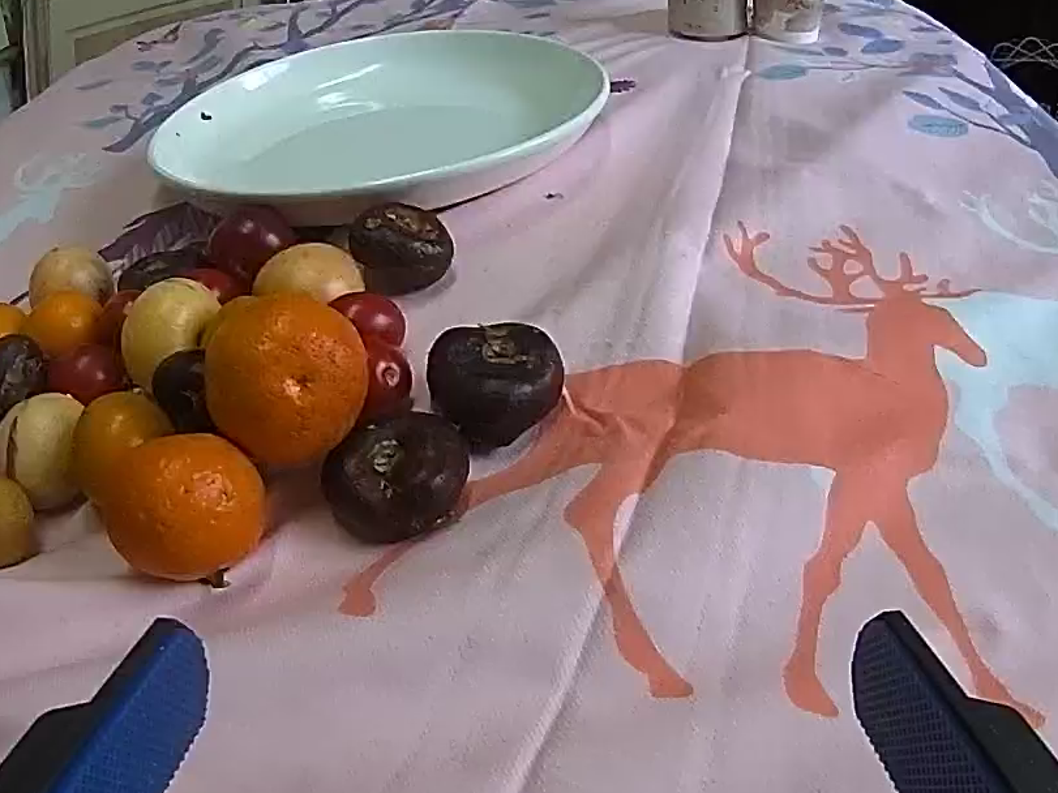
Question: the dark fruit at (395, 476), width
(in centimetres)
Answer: 4.2 centimetres

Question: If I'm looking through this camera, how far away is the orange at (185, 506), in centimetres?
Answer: 19.0 centimetres

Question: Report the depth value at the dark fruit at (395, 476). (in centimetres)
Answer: 21.7 centimetres

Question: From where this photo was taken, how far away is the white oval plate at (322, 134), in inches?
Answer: 17.8 inches

